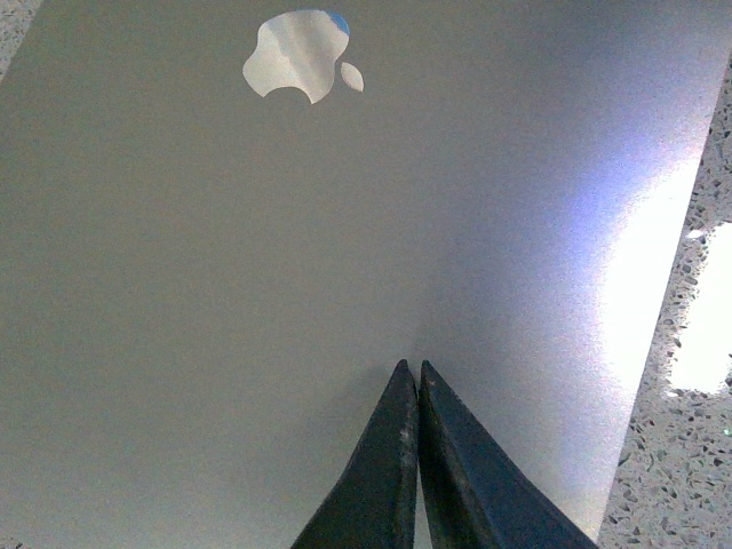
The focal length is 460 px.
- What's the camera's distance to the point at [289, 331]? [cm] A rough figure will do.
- 11cm
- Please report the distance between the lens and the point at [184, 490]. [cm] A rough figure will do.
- 11cm
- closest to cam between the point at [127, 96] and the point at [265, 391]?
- the point at [265, 391]
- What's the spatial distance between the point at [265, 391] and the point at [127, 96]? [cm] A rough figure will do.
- 10cm
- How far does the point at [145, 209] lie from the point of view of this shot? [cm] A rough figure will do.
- 12cm
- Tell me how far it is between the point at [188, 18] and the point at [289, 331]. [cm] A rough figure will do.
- 10cm
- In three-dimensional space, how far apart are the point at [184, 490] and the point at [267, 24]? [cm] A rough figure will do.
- 12cm
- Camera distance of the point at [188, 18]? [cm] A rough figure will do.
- 13cm
